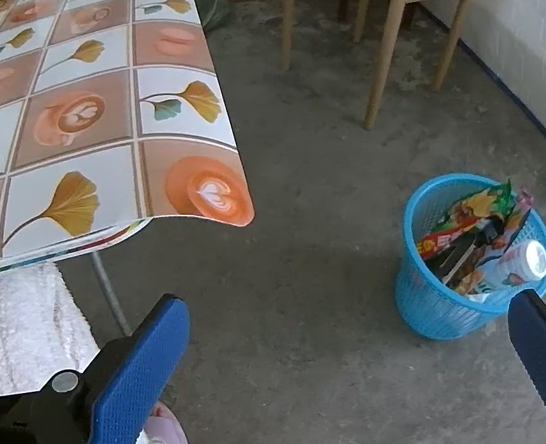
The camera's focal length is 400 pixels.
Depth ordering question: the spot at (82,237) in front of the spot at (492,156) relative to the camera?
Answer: yep
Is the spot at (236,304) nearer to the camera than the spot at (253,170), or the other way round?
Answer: the spot at (236,304)
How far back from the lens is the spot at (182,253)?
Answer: approx. 778 millimeters
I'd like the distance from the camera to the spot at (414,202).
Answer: approx. 574 millimeters
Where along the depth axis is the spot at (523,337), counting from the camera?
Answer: approx. 86 millimeters
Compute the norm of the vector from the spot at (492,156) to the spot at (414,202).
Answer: approx. 563 millimeters
